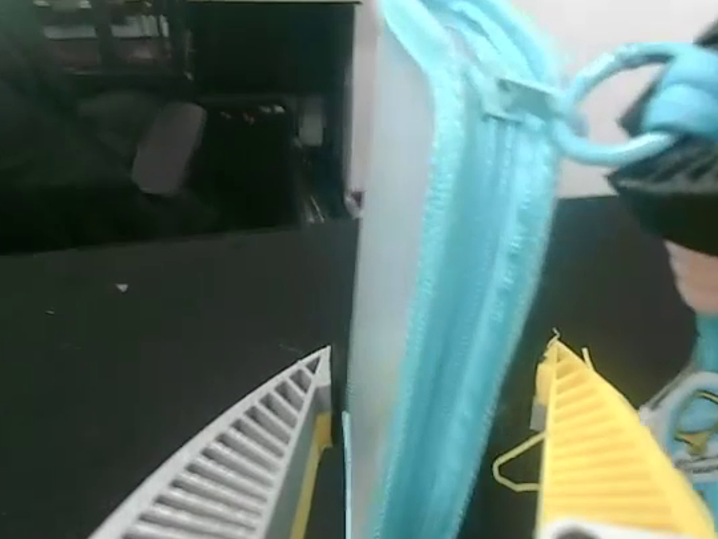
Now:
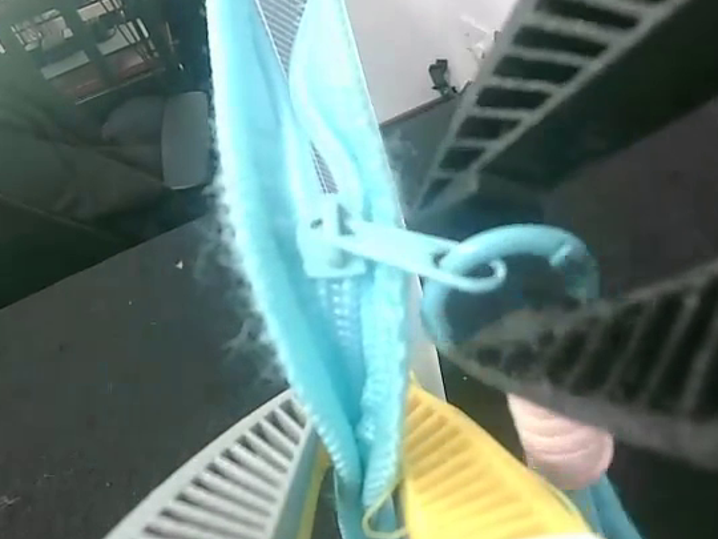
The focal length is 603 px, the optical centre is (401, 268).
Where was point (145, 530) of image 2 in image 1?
on the gripper
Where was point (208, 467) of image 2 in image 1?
on the gripper
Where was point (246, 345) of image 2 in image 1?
hidden
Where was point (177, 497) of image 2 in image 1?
on the gripper
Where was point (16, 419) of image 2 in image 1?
out of view
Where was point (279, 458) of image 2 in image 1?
on the gripper
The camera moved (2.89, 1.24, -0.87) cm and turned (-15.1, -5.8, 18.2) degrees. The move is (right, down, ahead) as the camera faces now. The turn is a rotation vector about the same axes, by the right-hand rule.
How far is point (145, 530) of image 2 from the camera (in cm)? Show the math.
Same point in image 1: it moves with the camera, so can't triangulate
Depth ≈ 8.2 cm
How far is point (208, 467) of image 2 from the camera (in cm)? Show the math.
Same point in image 1: it moves with the camera, so can't triangulate
Depth ≈ 9.6 cm
